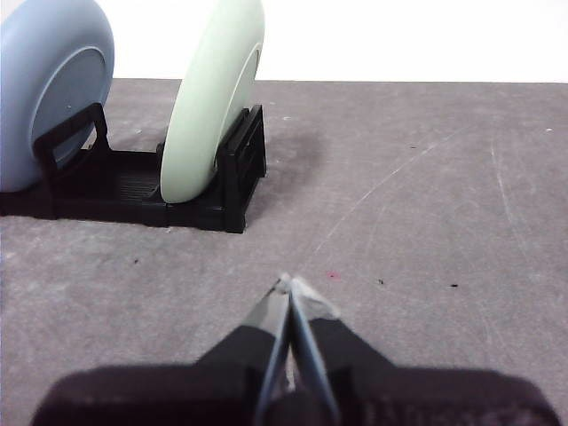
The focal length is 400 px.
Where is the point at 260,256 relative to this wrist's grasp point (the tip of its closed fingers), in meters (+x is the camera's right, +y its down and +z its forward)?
(-0.025, 0.011, 0.195)

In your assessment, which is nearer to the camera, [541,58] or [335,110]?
[335,110]

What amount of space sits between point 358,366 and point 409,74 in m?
0.720

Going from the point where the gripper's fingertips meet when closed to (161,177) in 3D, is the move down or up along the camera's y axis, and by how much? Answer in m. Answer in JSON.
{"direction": "up", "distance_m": 0.052}

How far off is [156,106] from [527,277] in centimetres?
55.7

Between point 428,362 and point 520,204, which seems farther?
point 520,204

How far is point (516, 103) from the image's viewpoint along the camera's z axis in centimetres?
61.3

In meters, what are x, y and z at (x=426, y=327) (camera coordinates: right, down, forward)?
(0.090, 0.077, 0.266)

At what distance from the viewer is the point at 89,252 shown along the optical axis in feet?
1.104

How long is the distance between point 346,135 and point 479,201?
0.201 metres

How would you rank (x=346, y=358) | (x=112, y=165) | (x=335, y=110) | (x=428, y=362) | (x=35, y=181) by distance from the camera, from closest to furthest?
1. (x=346, y=358)
2. (x=428, y=362)
3. (x=35, y=181)
4. (x=112, y=165)
5. (x=335, y=110)

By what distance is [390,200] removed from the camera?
39.6cm

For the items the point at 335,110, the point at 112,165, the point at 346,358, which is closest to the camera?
the point at 346,358

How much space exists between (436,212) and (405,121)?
0.755 ft

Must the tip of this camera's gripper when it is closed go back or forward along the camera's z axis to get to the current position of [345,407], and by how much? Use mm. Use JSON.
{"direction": "back", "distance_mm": 70}

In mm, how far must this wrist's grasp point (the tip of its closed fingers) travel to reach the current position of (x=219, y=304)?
166

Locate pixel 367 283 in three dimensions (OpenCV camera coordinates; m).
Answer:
(0.058, 0.054, 0.301)

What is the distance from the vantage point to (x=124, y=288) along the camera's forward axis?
300 millimetres

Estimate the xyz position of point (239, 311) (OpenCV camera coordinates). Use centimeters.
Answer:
(-3.6, 7.0, 28.0)

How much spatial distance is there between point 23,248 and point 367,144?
15.06 inches

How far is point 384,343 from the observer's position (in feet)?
0.839

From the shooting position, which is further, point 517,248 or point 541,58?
point 541,58

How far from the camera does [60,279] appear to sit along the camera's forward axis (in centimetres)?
31.0

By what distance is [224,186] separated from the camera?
1.097 ft

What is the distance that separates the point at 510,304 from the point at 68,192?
39.1 cm

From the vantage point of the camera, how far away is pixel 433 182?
423 mm

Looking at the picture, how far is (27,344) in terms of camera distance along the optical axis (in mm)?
259
